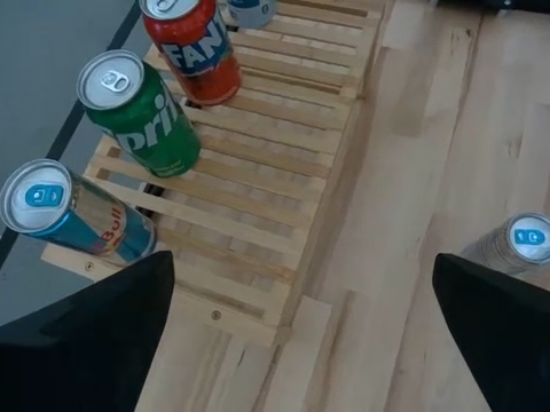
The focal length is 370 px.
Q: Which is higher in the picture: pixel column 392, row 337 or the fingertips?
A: In the picture, the fingertips appear higher than pixel column 392, row 337.
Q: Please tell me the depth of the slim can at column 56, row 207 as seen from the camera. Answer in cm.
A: Somewhere near 23.8 cm.
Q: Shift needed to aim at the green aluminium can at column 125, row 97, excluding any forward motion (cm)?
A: 12.4 cm to the left and 4.0 cm up in the end effector's frame.
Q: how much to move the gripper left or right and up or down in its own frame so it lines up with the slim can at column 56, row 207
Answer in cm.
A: To center the slim can at column 56, row 207 on the tool axis, the gripper moves 15.5 cm to the left and 2.5 cm down.
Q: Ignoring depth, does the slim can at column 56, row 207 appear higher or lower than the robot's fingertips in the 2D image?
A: In the 2D image, the slim can at column 56, row 207 appears higher than the robot's fingertips.
